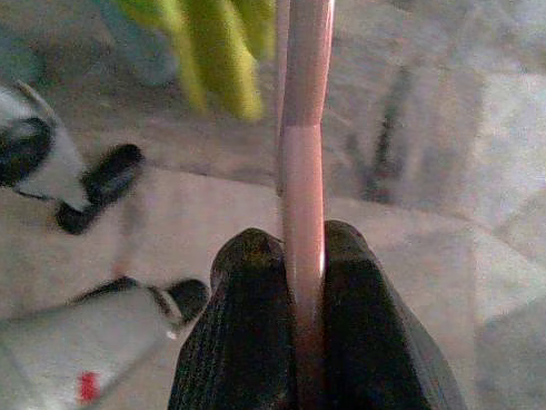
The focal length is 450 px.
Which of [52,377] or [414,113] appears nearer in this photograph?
[52,377]

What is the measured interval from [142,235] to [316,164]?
726 mm

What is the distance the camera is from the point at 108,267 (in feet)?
2.472

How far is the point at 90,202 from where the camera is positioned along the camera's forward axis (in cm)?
70.6

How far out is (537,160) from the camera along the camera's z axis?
2.555 feet

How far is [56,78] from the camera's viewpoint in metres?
0.845

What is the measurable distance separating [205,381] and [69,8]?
3.216ft

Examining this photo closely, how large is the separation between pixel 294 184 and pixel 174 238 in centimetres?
70.7

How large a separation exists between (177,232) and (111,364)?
469mm

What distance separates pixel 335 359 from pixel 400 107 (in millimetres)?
787

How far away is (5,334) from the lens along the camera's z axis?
9.72 inches

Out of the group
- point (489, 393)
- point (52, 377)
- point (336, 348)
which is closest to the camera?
point (336, 348)

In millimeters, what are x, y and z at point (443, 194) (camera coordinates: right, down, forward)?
(287, -18, 769)

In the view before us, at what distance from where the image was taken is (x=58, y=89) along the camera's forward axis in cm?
84.0

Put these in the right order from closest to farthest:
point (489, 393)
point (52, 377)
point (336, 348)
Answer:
point (336, 348)
point (52, 377)
point (489, 393)

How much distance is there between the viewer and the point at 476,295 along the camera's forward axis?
2.438 feet

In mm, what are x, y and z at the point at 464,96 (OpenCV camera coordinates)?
(334, -189, 798)

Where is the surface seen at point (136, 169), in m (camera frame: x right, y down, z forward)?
(-0.230, -0.059, 0.753)

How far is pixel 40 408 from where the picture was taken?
232 mm

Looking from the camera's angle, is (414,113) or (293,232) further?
(414,113)

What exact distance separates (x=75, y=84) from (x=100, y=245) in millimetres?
316

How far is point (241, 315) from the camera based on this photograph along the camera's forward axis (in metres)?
0.064

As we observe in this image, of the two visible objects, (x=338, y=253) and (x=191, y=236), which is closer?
(x=338, y=253)
